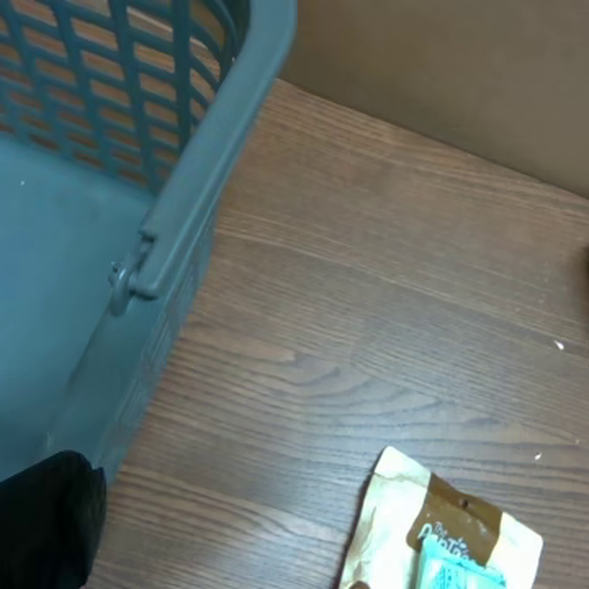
Input: Would the fingers be to the left of the grey basket @ x=40, y=121 in this picture? Format: JSON
Output: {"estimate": false}
Input: In relation to the crinkled packet @ x=413, y=508, is the grey basket @ x=40, y=121 right or left in the image? Format: JSON
Output: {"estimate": "left"}
Input: relative to the grey basket @ x=40, y=121, is the crinkled packet @ x=413, y=508 down or up in the photo
Format: JSON
Output: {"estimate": "down"}
